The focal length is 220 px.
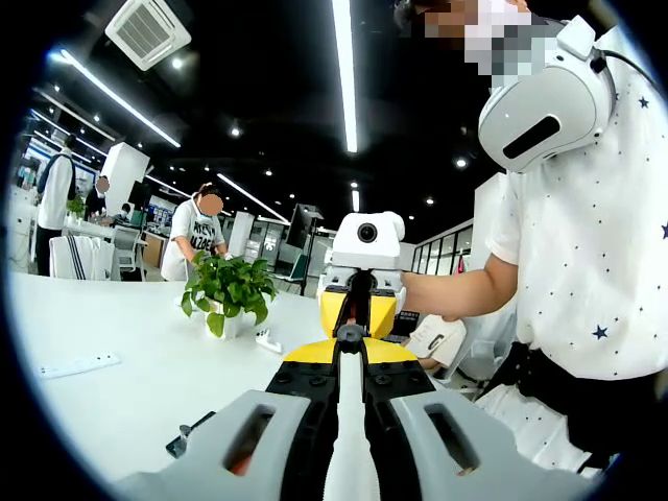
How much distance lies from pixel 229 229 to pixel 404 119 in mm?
5272

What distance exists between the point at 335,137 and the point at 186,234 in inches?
93.82

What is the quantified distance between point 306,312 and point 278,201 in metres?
4.690

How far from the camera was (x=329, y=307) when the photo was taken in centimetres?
16.1

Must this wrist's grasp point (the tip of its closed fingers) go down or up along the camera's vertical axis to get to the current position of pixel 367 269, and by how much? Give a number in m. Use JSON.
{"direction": "up", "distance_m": 0.030}

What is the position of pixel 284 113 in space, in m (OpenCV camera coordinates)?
(-0.807, -1.741, 2.471)

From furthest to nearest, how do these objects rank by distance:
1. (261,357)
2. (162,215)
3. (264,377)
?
(162,215)
(261,357)
(264,377)

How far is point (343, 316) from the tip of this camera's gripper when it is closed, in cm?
4.4

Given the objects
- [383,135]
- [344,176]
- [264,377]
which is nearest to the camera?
[264,377]

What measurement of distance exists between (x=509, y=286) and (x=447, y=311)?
131 millimetres

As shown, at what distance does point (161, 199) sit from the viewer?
4747 mm

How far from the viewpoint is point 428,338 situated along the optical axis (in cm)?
116.7

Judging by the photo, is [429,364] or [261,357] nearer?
[261,357]

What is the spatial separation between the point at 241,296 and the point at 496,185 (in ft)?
9.611

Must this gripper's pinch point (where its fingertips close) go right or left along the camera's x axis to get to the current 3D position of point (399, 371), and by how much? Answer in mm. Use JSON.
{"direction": "right", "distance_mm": 21}

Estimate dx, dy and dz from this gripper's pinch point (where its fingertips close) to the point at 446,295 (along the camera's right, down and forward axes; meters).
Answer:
(0.164, 0.027, 0.218)

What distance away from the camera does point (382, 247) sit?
9.55 inches

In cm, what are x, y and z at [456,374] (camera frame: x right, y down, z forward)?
(125.7, 146.5, 194.6)

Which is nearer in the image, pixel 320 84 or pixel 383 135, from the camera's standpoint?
pixel 320 84

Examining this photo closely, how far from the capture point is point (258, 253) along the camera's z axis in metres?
5.459

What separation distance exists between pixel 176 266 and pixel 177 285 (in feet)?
1.049

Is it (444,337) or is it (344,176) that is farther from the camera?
(344,176)

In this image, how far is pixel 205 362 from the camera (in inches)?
16.94

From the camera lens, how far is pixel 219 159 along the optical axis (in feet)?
12.380

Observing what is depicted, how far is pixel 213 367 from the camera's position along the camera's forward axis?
0.426 m

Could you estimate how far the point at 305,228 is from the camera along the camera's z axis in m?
2.100

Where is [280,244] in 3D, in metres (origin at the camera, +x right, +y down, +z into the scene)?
(-1.689, 0.002, 5.555)
